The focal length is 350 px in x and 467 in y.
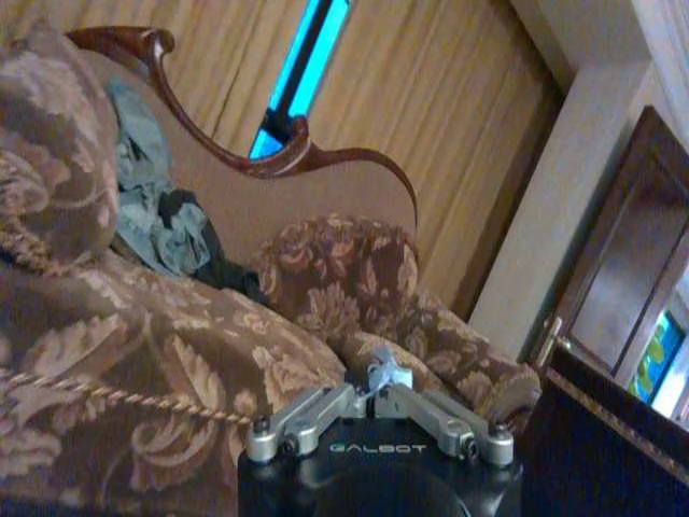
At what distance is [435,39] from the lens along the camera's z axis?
2.511 m

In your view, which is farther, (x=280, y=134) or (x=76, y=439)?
(x=280, y=134)

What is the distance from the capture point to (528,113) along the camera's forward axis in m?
3.061

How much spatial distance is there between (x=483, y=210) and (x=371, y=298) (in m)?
1.936

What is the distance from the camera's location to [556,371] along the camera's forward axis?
586 mm

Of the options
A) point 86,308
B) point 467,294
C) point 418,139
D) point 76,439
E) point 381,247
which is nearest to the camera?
point 76,439

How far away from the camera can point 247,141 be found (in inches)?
77.49

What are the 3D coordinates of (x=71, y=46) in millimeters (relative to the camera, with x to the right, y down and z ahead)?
(-749, -431, 936)

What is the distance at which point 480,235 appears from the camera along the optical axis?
3.152m

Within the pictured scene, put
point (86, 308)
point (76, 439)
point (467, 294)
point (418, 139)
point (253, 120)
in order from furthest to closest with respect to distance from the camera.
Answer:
1. point (467, 294)
2. point (418, 139)
3. point (253, 120)
4. point (86, 308)
5. point (76, 439)

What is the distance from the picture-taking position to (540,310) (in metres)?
2.270

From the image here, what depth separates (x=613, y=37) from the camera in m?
2.256

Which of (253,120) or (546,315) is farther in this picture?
(546,315)

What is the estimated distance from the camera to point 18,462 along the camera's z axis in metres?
0.509

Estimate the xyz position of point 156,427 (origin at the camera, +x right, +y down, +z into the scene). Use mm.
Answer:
(-333, 215, 598)

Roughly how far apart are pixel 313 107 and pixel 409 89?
2.428 feet

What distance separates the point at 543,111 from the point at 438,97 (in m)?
1.185

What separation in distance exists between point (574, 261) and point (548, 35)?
136.3 centimetres

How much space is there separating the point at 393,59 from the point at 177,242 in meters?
1.845

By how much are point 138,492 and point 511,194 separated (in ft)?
10.706

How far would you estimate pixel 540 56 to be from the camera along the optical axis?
299.6 cm

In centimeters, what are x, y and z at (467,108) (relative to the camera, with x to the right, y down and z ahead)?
(93.3, -90.6, 276.5)

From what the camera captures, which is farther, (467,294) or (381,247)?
(467,294)
